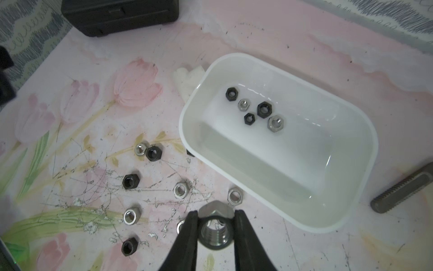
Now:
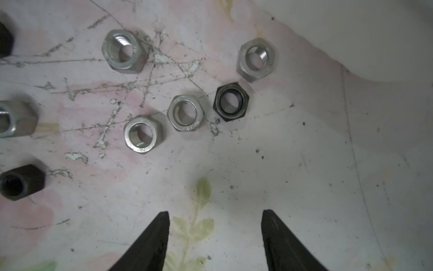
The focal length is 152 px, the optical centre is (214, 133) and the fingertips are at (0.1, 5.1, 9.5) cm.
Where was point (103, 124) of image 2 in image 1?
[167, 220]
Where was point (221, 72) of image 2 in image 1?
[220, 198]
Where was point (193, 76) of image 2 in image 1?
[208, 199]
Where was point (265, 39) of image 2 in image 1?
[239, 187]
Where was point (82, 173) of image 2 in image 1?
[154, 244]
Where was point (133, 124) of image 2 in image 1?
[181, 223]
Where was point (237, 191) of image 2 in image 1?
[228, 264]
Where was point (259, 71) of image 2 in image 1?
[235, 202]
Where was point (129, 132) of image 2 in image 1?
[178, 226]
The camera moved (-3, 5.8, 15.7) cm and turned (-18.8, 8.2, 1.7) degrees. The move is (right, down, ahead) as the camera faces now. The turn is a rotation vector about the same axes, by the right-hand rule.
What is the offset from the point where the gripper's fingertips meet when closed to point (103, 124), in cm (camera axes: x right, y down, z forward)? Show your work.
Same point in image 1: (167, 220)
Lens distortion: small
Without the rotation = (167, 220) rotated by (18.8, -8.2, -1.7) degrees = (151, 167)
Shift in x = 151 - 103 = 48 px
Pixels from centre = 151 - 214 = -63 px
Depth = (focal length * move right - pixels from centre * move ahead) / shift = (152 * (-3) - (-63) * 15.7) / 48 = (-456 - (-989.1)) / 48 = 533.1 / 48 = 11.1 cm
Right of the camera = (x - centre x) * depth / focal length = (103 - 214) * 11.1 / 152 = -8.1 cm
Down from the camera = (y - centre y) * depth / focal length = (124 - 133) * 11.1 / 152 = -0.7 cm
Offset = (right, down, depth) - fingertips = (-8.1, -0.7, 11.1) - (0.1, 5.1, 9.5) = (-8.2, -5.8, 1.6) cm
Between the fingers? no
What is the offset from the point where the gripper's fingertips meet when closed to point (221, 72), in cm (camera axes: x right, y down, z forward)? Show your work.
Same point in image 1: (220, 198)
Lens distortion: small, but non-square pixels can throw off triangulation
Estimated depth ~ 11.5 cm
Right of the camera ~ 0.5 cm
Down from the camera ~ -4.3 cm
Offset = (right, down, depth) - fingertips = (0.5, -4.3, 11.5) - (0.1, 5.1, 9.5) = (0.4, -9.4, 2.0) cm
Between the fingers? no
